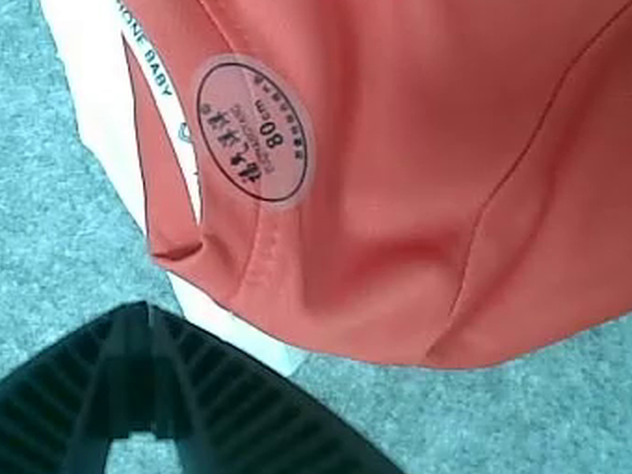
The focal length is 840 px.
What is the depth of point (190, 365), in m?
0.115
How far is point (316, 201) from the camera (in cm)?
19.4
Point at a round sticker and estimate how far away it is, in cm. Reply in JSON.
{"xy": [253, 131], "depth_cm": 18.7}
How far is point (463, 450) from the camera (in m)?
0.242
